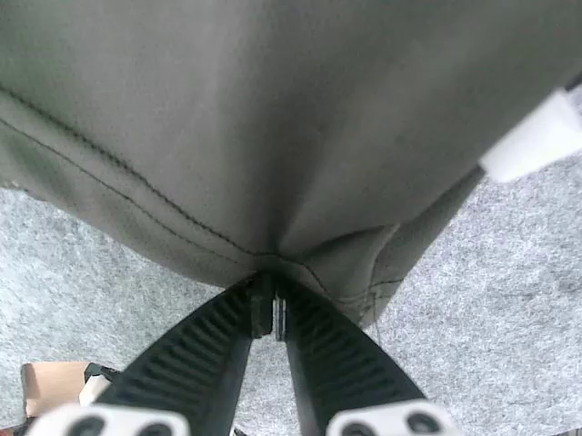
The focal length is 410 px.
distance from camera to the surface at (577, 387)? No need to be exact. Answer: 23 centimetres.
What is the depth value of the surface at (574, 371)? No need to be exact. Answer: 22 centimetres.
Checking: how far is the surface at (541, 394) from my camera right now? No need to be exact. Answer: 23 centimetres.
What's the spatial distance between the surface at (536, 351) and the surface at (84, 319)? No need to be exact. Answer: 25 centimetres.
